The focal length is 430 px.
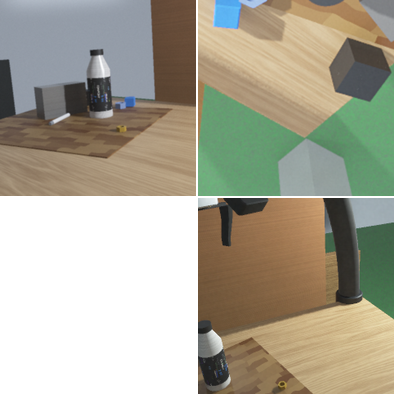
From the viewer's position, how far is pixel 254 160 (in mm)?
1983

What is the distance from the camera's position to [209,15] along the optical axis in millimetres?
416

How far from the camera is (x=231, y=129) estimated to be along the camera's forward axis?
1834 millimetres

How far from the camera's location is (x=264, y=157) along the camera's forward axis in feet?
6.49

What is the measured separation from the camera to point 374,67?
16.79 inches

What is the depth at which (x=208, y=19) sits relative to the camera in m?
0.42

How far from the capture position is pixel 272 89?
48.8cm
